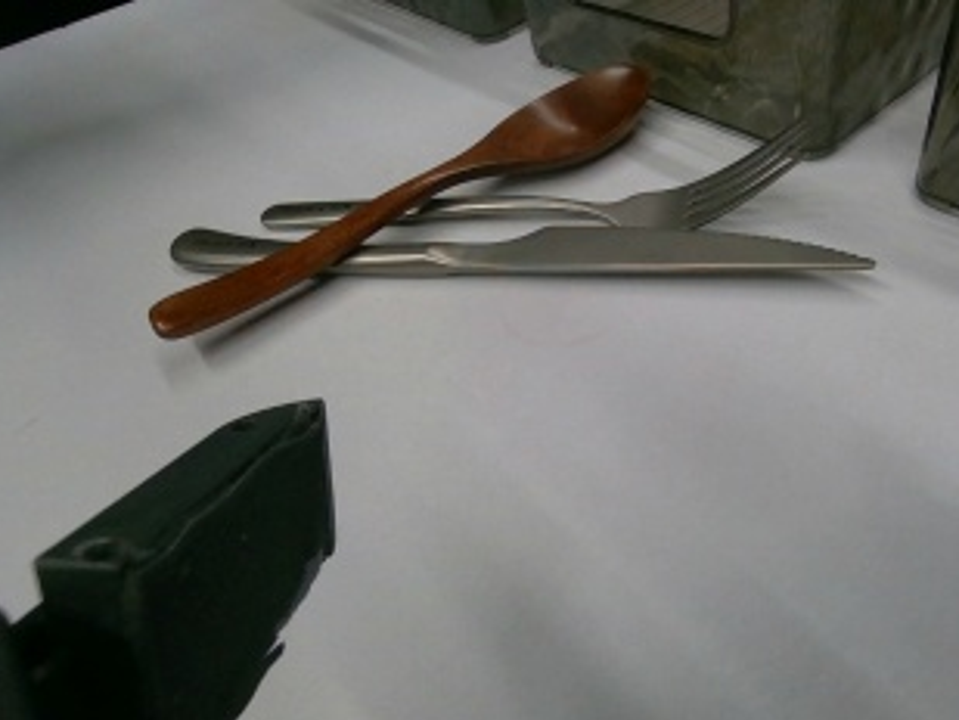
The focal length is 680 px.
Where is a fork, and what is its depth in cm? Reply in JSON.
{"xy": [681, 209], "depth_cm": 20.7}
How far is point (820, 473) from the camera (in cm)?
14.4
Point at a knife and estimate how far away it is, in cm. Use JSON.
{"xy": [566, 249], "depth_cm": 20.1}
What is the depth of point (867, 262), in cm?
17.2
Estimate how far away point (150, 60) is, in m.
0.382
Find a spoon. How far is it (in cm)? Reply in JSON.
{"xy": [566, 128], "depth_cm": 22.9}
